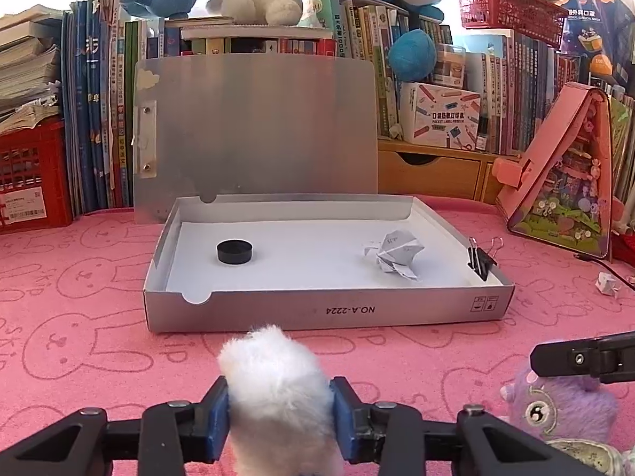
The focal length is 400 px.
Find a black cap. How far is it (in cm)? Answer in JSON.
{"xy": [235, 251], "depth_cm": 37.1}
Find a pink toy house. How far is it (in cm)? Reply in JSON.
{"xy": [566, 171], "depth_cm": 44.2}
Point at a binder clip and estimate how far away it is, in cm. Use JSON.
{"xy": [479, 259], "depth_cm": 34.3}
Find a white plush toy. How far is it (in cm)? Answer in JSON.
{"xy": [274, 385], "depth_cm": 12.5}
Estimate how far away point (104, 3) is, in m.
0.36
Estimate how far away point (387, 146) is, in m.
0.54
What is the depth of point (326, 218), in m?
0.48
